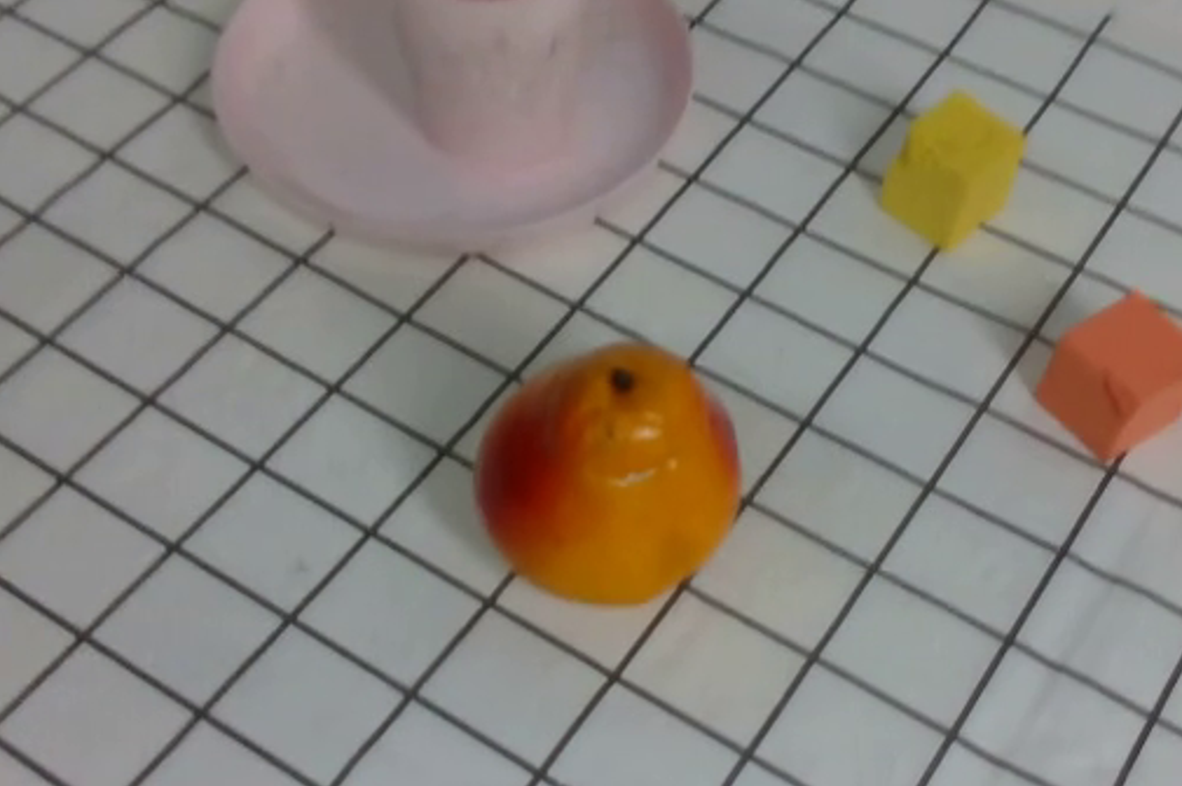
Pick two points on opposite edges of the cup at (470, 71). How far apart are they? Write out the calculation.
Physical size ≈ 6.3 cm
Edge pixels: (410, 71), (581, 71)
Apparent size = 581 - 410 = 171 px
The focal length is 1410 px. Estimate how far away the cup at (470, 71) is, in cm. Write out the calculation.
Distance from the camera = focal length × physical size / apparent size = 1410 × 6.3 / 171 = 51.9 cm
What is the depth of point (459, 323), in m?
0.517
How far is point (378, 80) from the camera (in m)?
0.574
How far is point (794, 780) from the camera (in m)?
0.428
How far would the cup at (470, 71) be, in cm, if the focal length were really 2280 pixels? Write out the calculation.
Distance from the camera = focal length × physical size / apparent size = 2280 × 6.3 / 171 = 84.0 cm
